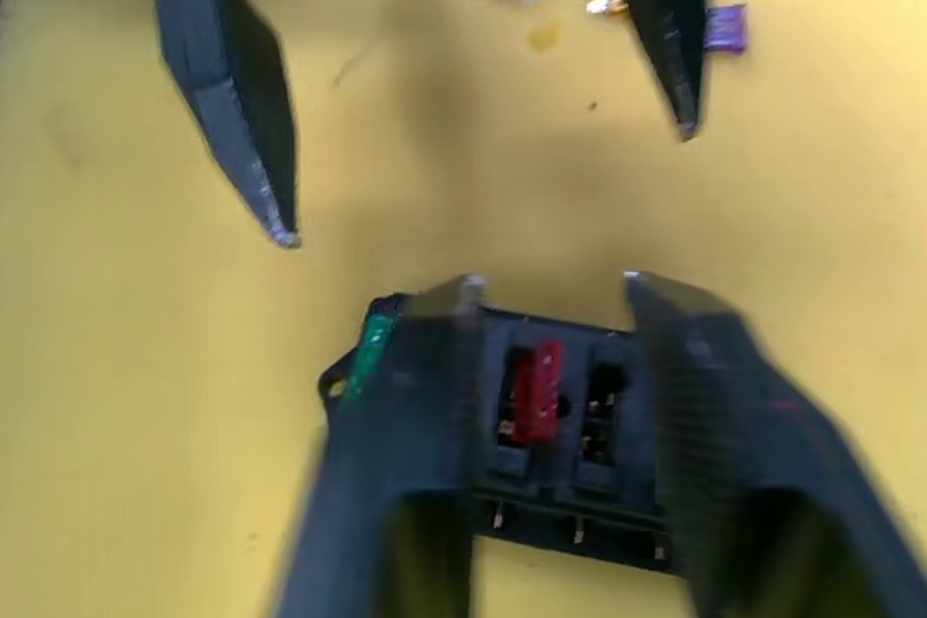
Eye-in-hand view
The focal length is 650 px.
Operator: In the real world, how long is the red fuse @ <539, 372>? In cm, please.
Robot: Somewhere around 2.0cm.
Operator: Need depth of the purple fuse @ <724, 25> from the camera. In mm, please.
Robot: Maybe 205mm.
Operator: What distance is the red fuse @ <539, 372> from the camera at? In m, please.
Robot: Estimated at 0.130m.
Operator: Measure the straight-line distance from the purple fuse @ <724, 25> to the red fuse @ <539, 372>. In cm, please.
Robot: approx 13.6cm
